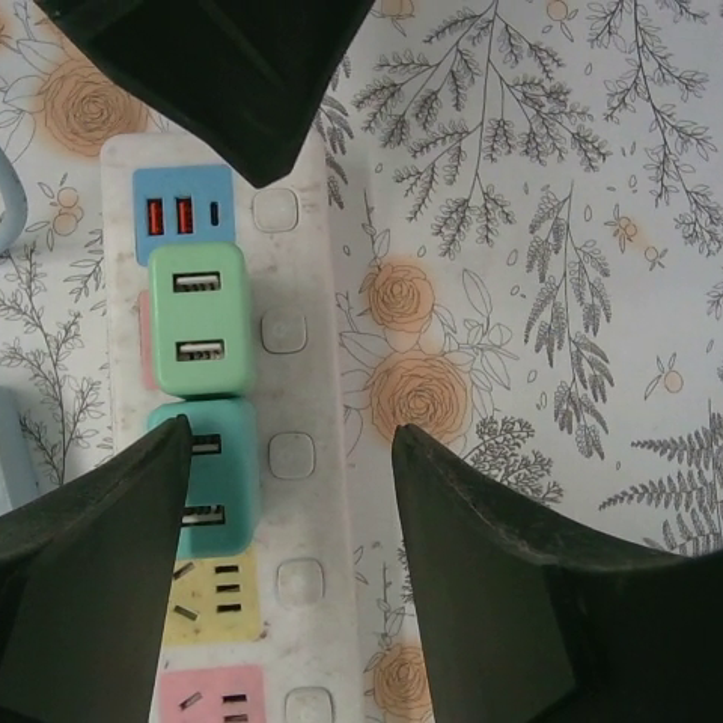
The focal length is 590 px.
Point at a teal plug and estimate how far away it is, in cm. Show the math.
Position in the image: (219, 475)
Opposite edges: (199, 401), (213, 556)
Size in pixels = √((213 − 199)² + (556 − 401)²) = 156 px
Real size ≈ 4.2 cm
Depth = focal length × real size ÷ size in pixels = 590 × 4.2 ÷ 156 = 15.9 cm
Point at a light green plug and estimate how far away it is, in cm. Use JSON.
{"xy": [198, 320], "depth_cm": 15.5}
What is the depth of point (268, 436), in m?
0.198
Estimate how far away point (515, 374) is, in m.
0.234
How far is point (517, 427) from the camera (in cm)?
23.3
